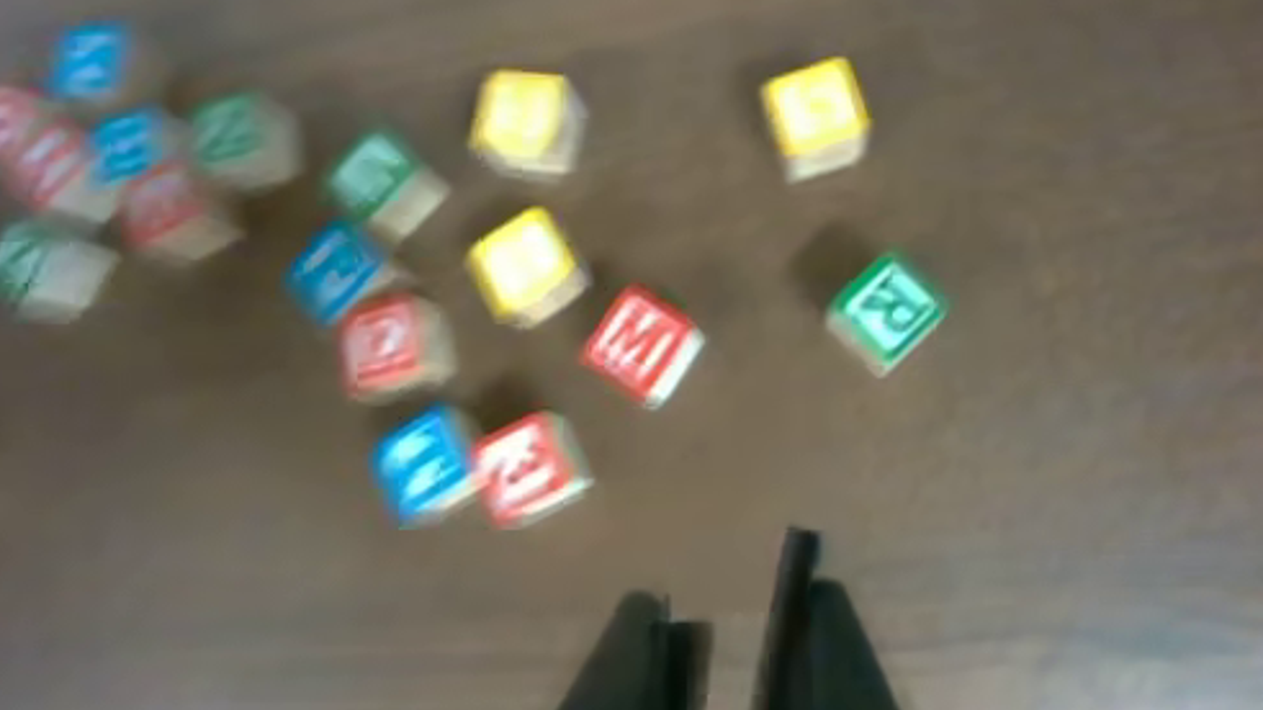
At what distance from the camera does the block at (888, 307) appear?
(A) 8.4 centimeters
(B) 4.4 centimeters
(C) 15.8 centimeters
(D) 29.7 centimeters
D
How wide is the block at (888, 307) where the fingers would close on it?
(A) 3.5 centimeters
(B) 5.3 centimeters
A
